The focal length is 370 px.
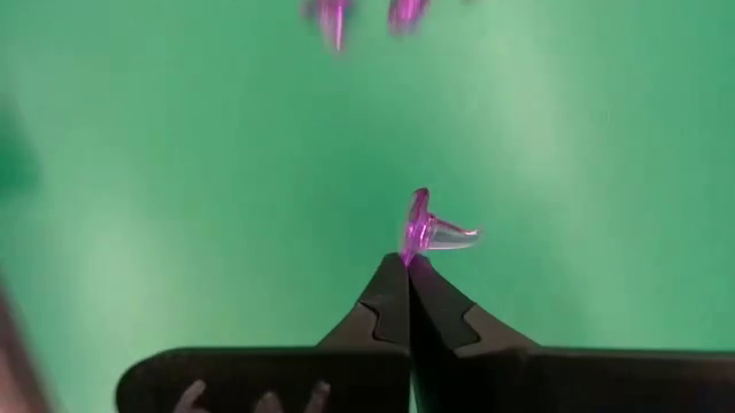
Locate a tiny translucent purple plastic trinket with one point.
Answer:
[424, 225]

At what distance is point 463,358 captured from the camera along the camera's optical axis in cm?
5.6

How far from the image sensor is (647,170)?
142mm

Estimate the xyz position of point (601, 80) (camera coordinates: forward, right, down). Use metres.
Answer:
(0.143, 0.089, -0.049)

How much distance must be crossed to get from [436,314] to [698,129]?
0.457 feet

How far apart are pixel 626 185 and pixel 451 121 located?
0.072 metres

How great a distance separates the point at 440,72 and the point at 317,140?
59mm

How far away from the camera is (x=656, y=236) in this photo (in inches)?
5.66

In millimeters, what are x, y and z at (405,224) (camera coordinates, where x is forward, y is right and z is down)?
(158, 15, 6)

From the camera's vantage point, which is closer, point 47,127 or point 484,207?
point 484,207

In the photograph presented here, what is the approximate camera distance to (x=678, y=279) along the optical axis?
14.4 centimetres

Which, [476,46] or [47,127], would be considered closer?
[476,46]

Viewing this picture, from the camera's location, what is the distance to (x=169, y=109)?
173 millimetres

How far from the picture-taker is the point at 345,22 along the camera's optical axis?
0.156 meters

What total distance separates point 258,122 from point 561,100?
12.6 centimetres

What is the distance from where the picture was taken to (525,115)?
148 millimetres

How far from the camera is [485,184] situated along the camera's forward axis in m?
0.153
